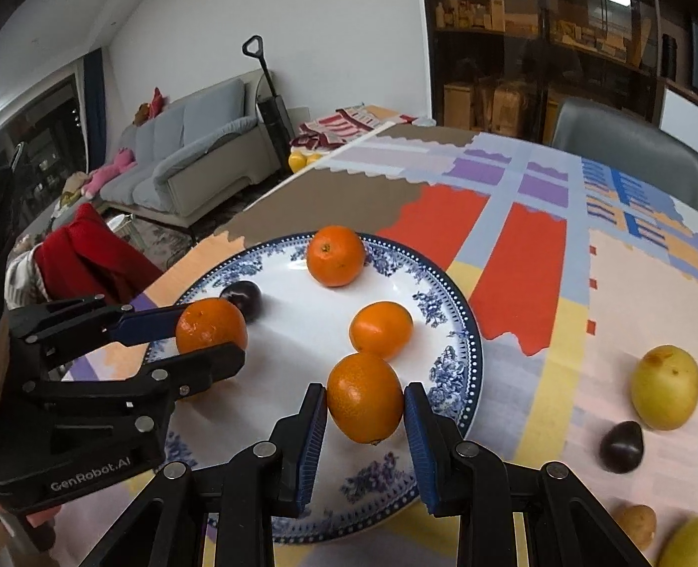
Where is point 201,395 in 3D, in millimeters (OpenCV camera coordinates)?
(-92, 66, 163)

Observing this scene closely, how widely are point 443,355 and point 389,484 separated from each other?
7.4cm

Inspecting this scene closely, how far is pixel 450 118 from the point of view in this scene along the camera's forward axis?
1077mm

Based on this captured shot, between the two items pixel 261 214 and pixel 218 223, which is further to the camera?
pixel 218 223

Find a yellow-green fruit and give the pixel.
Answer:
(694, 553)

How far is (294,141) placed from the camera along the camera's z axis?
126.4cm

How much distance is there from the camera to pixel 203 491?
5.9 centimetres

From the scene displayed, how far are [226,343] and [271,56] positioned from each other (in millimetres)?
2068

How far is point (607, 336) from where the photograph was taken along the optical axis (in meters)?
0.150

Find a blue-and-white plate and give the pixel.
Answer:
[469, 330]

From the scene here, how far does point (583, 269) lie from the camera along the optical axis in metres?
0.198

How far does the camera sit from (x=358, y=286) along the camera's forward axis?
0.211 metres

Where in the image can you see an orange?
(208, 323)

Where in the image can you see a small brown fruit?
(637, 522)

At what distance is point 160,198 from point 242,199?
0.634 metres

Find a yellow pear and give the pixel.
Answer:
(664, 387)

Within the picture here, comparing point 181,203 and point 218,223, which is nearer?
point 181,203

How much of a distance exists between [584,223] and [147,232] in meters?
2.595

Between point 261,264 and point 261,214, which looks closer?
point 261,264

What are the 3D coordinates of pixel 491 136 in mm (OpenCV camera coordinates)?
(238, -257, 444)

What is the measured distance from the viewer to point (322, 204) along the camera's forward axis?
0.317 metres

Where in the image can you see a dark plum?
(622, 446)

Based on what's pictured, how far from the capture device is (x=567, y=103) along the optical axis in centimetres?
38.2
